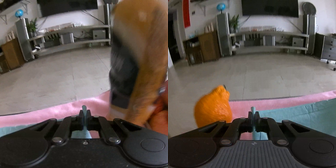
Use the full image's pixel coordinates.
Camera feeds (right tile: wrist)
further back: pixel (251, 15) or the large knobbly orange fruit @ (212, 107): Pixel (251, 15)
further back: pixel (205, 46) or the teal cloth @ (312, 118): Pixel (205, 46)
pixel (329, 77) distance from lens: 112.7 centimeters
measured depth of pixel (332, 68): 137.8 centimeters
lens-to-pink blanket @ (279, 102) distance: 28.4 centimeters
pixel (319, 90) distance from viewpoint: 89.8 centimeters
